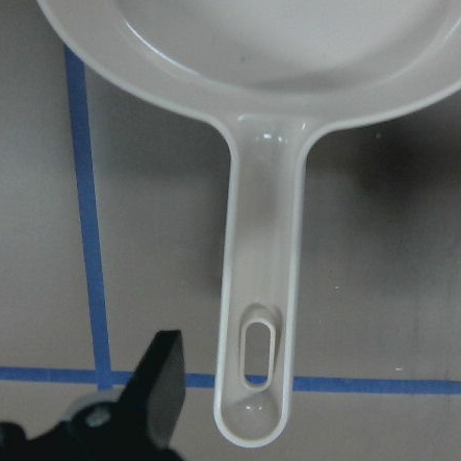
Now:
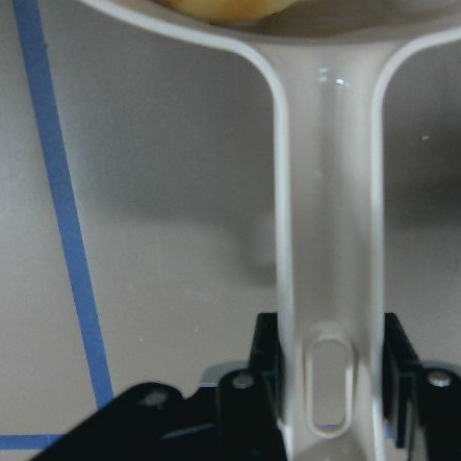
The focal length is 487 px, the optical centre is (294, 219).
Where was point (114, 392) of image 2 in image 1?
[109, 334]
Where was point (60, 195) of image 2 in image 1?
[81, 160]
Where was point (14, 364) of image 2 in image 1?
[26, 303]
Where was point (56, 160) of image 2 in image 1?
[81, 131]
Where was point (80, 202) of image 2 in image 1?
[97, 167]
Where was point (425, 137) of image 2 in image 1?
[378, 134]
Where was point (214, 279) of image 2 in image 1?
[201, 240]
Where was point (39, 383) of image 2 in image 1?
[46, 321]
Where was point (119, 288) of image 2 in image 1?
[121, 242]
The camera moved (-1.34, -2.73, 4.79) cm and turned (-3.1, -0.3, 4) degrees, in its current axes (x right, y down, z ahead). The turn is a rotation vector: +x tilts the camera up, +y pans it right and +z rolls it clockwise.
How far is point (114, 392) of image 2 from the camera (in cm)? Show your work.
In image 1: (109, 334)
Lens distortion: small
Without the rotation = (109, 334) rotated by (3.1, 0.3, -4) degrees = (122, 319)
Parallax in y = 319 - 392 = -73 px
Pixels from centre = 319 - 219 = 100 px
Depth = (focal length * move down - pixels from centre * move ahead) / parallax = (487 * (-2.73) - 100 * 4.79) / (-73) = (-1329.51 - 479) / (-73) = -1808.51 / (-73) = 24.8 cm
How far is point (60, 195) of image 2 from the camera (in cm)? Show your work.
In image 1: (81, 160)
Lens distortion: small
Without the rotation = (81, 160) rotated by (3.1, 0.3, -4) degrees = (78, 148)
Parallax in y = 148 - 195 = -47 px
Pixels from centre = 148 - 219 = -71 px
Depth = (focal length * move down - pixels from centre * move ahead) / parallax = (487 * (-2.73) - (-71) * 4.79) / (-47) = (-1329.51 - (-340.09)) / (-47) = -989.42 / (-47) = 21.1 cm
